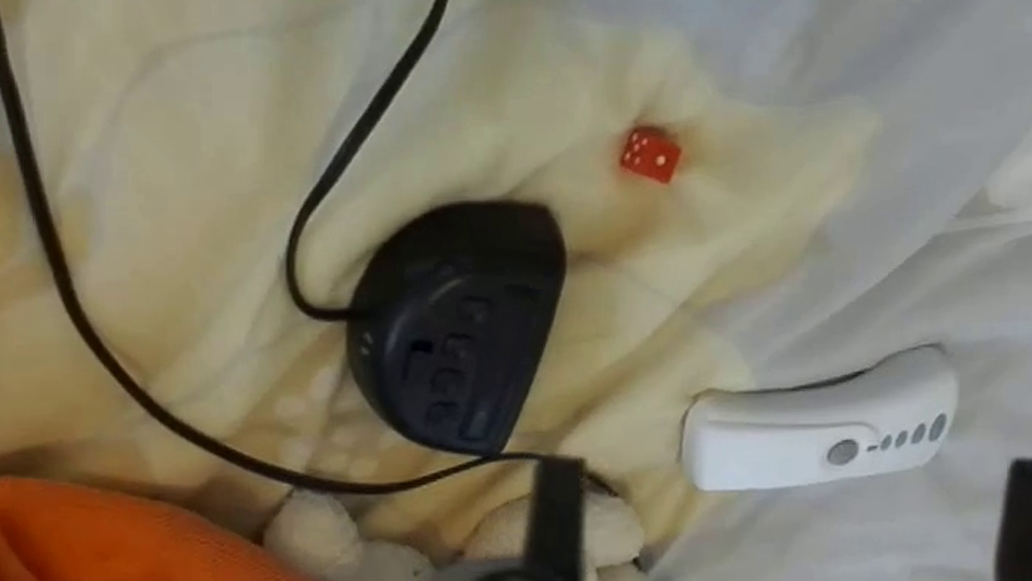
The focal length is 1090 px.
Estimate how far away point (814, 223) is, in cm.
43.8
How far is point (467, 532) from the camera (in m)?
0.469
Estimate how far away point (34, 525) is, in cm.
38.1
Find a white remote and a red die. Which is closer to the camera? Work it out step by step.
White remote: at (817, 432), depth ≈ 48.5 cm
Red die: at (653, 153), depth ≈ 40.0 cm
Comparison: 40.0 < 48.5
Closer: red die
